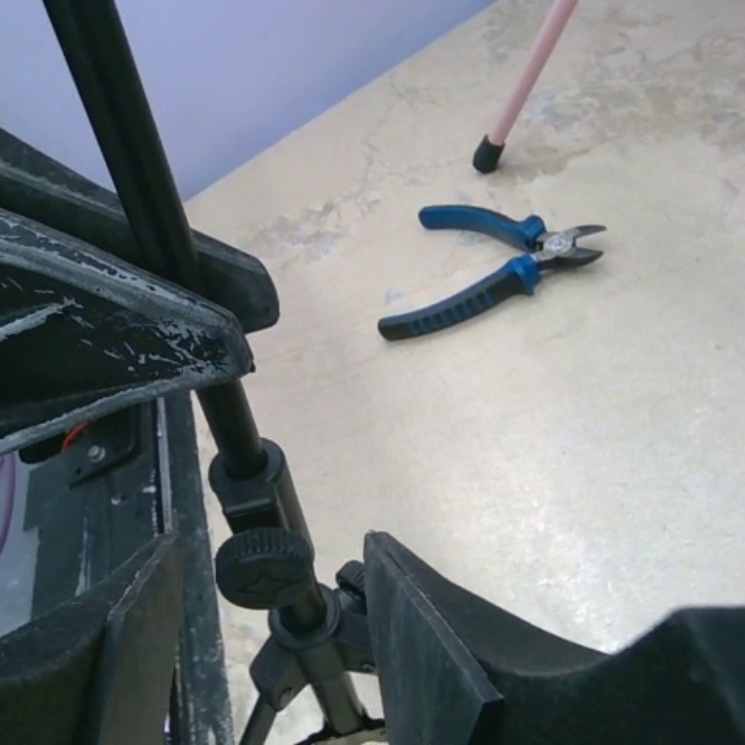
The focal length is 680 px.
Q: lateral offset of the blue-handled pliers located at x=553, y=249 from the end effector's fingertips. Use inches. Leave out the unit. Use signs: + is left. -7.0
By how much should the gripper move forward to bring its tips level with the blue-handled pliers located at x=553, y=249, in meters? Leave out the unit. 0.285
